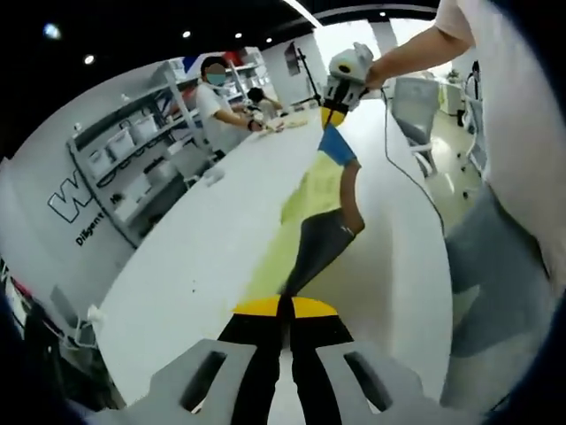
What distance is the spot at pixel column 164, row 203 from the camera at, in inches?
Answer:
about 89.8in
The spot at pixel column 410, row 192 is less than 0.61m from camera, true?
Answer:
yes
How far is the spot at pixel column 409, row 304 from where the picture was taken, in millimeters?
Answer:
about 251mm
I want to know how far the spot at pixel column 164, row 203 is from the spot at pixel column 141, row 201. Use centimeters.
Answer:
about 68.4cm
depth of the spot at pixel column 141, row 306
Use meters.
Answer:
about 0.424m
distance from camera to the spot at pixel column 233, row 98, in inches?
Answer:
about 114.3in
